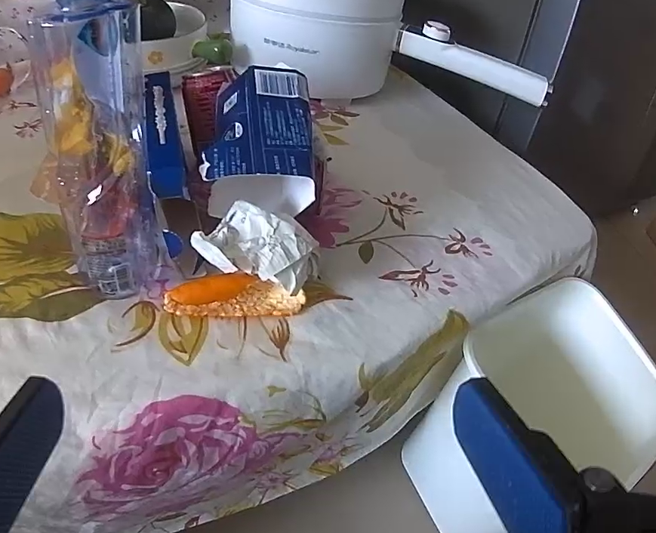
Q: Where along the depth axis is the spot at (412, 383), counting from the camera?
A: ~40.7 centimetres
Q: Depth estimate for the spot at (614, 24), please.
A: ~54.1 centimetres
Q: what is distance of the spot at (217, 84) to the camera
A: ~36.9 centimetres
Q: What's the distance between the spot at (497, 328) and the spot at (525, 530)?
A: ~37.8 centimetres
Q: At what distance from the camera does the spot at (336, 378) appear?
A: ~30.0 centimetres
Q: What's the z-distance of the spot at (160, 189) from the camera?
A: ~27.2 centimetres
